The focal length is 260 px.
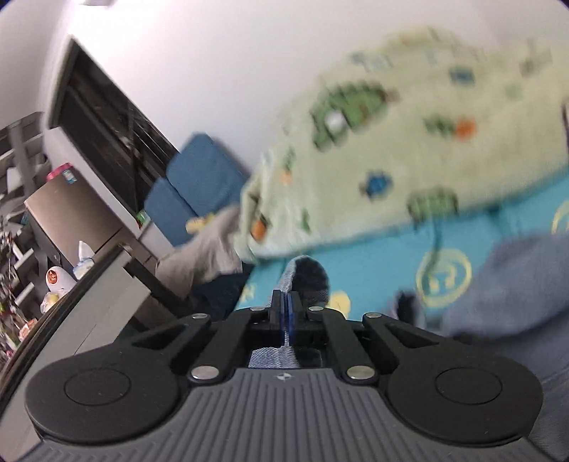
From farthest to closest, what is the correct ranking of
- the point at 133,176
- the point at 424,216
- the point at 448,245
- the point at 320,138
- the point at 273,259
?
the point at 133,176
the point at 273,259
the point at 320,138
the point at 424,216
the point at 448,245

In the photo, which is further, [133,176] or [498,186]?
[133,176]

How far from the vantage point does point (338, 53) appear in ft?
2.556

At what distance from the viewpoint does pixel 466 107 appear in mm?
299

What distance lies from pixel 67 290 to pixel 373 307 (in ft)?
3.208

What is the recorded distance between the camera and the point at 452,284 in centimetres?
23.3

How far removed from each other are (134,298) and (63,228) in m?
1.298

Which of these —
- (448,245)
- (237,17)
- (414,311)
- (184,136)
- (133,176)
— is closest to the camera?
(414,311)

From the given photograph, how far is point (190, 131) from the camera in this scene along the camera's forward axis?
1.146 meters

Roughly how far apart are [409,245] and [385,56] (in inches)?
19.36

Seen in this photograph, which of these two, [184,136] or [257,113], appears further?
[184,136]

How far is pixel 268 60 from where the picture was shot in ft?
2.830

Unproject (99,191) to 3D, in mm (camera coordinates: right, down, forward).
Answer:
(-1439, -319, 1664)

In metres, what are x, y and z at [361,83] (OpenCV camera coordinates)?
(0.153, -0.303, 0.464)

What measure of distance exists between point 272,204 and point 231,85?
0.703 metres

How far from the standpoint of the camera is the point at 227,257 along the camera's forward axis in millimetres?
844

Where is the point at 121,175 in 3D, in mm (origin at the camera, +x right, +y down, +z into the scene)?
(-1148, -396, 1572)

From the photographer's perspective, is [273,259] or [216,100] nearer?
[273,259]

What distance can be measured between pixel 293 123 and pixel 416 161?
1.098 ft

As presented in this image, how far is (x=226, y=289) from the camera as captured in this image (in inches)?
39.19

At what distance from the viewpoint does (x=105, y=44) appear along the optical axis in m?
0.936

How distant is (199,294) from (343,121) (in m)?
0.837

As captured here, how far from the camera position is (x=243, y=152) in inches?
44.65
